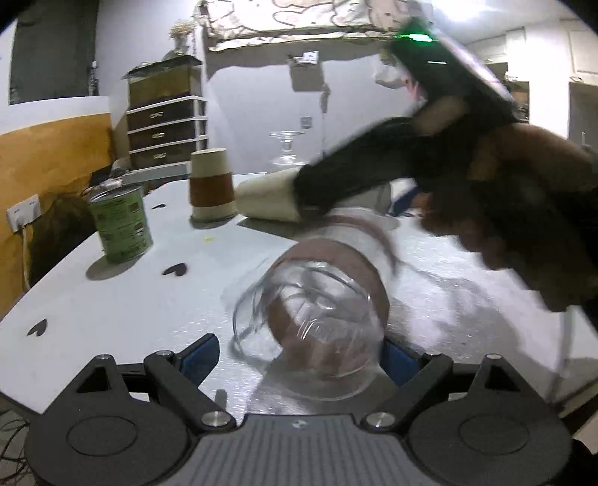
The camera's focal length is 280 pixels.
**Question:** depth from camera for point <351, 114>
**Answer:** Around 111.7 cm

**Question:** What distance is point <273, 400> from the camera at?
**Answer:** Around 14.8 cm

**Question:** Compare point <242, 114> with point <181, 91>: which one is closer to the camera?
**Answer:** Point <181, 91>

